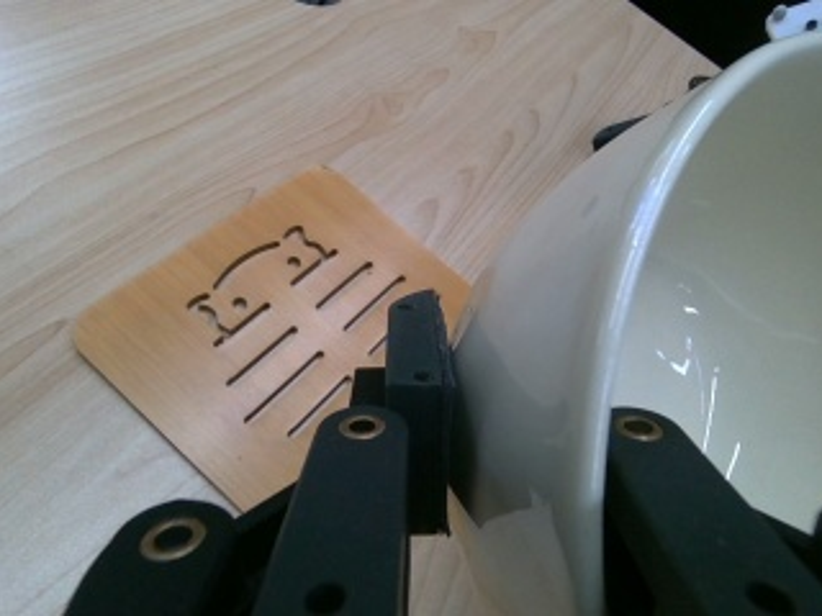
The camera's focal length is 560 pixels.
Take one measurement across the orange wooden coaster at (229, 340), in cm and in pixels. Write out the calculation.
Actual size ≈ 13.6 cm
Edges: (157, 426), (381, 213)
Size in the image = √((381 - 157)² + (426 - 213)²) = 309 px
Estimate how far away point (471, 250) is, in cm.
28.2
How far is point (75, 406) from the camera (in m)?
0.19
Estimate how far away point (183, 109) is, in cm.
27.2
